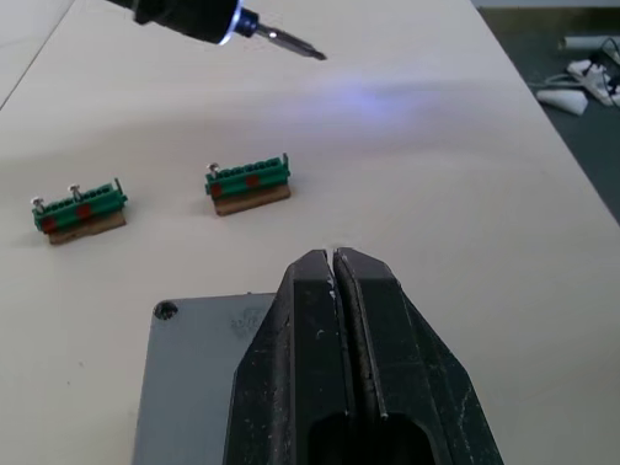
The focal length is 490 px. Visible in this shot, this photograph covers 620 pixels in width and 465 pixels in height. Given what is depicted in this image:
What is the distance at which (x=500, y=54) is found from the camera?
0.409 m

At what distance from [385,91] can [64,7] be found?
0.360 meters

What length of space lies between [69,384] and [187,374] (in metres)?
0.095

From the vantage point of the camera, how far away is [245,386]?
6.3 cm

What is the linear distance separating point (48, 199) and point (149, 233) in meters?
0.074

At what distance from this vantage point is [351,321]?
0.072 m

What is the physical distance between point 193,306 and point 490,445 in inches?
4.99

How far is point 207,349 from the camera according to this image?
0.157 metres

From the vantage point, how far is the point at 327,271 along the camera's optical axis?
0.265 ft

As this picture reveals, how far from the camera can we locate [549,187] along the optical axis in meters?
0.300

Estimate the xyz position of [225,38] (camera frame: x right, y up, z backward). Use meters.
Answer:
(-0.049, 0.113, -0.278)

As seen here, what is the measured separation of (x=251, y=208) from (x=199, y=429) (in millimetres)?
162

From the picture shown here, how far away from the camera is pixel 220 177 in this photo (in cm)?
27.5

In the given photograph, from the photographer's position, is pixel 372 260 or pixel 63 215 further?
pixel 63 215

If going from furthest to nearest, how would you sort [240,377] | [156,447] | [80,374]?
[80,374], [156,447], [240,377]

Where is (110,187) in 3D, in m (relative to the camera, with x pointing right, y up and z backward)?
(-0.111, 0.025, -0.263)

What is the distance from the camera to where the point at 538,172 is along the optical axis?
31.0cm

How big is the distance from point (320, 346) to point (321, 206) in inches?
8.74

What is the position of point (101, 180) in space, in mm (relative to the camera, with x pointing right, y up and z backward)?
(-134, 33, -302)

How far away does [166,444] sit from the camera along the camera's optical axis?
0.452 ft

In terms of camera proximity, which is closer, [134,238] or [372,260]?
[372,260]

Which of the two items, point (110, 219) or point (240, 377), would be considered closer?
point (240, 377)

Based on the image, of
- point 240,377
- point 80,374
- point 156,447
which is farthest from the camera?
point 80,374
